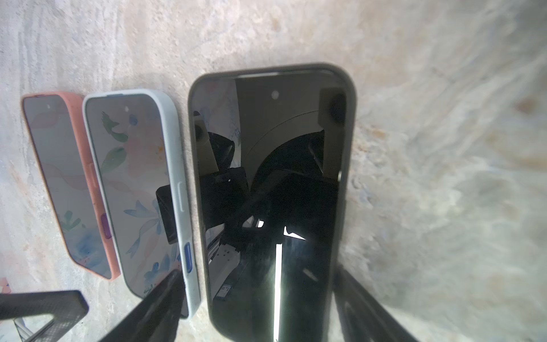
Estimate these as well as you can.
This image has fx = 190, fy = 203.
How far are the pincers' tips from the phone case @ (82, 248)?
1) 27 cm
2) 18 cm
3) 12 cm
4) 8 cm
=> 2) 18 cm
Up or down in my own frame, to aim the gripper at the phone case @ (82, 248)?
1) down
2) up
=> 1) down
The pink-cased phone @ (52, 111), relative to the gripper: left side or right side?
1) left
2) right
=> 1) left
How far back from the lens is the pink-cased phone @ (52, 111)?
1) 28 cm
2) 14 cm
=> 2) 14 cm
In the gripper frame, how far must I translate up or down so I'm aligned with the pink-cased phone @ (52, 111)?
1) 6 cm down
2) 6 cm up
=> 2) 6 cm up
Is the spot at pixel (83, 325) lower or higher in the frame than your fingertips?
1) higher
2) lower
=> 2) lower
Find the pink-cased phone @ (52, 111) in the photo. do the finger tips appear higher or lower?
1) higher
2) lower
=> 2) lower
